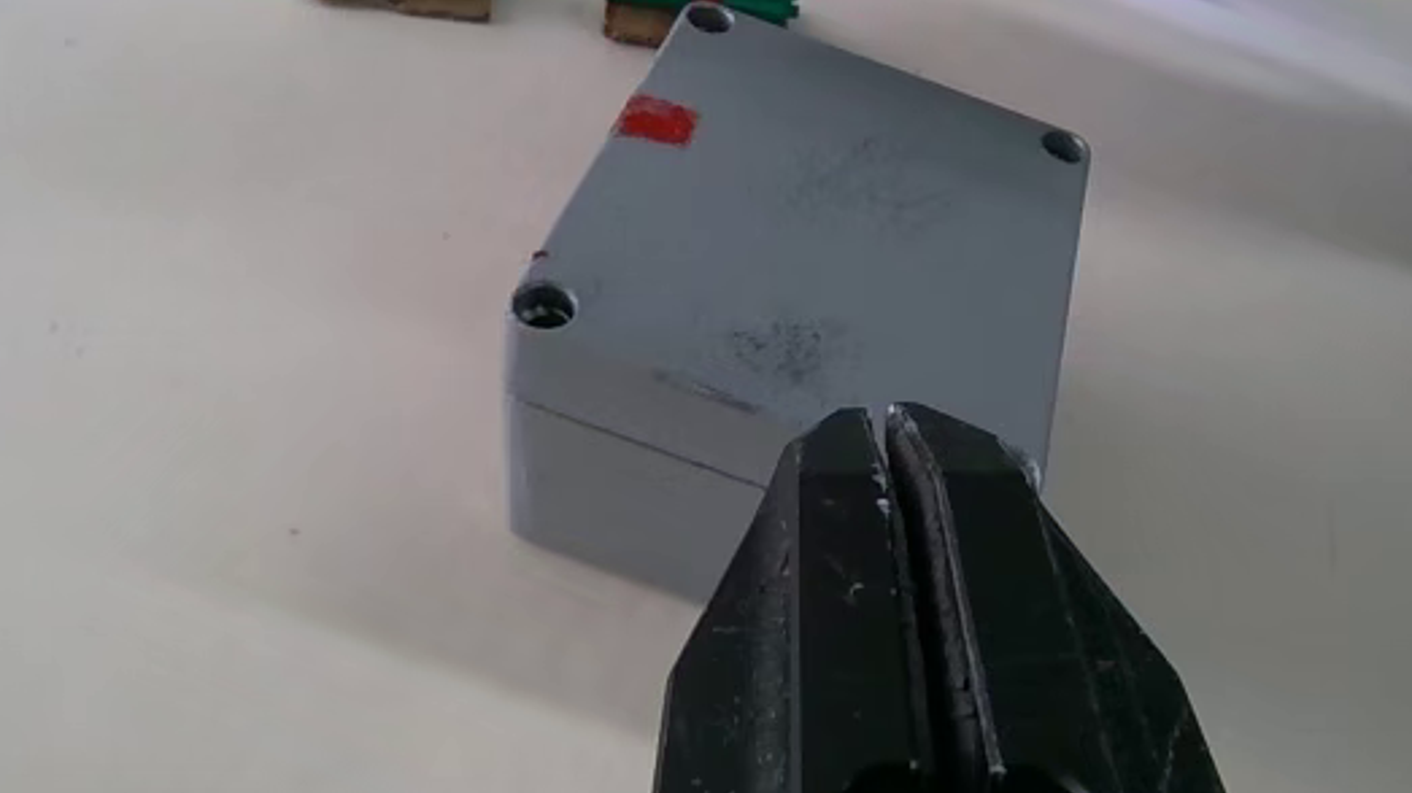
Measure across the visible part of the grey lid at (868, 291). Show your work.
True size ≈ 7.3 cm
Edges: (578, 191), (1058, 356)
Size in pixels = √((1058 - 578)² + (356 - 191)²) = 508 px
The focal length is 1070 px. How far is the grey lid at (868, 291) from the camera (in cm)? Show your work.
Depth = focal length · true size / size in pixels = 1070 · 7.3 / 508 = 15.4 cm
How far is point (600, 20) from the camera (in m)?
0.269
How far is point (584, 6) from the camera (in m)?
0.270
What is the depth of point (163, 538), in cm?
16.9
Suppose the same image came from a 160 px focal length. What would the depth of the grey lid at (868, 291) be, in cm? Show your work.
Depth = focal length · true size / size in pixels = 160 · 7.3 / 508 = 2.3 cm
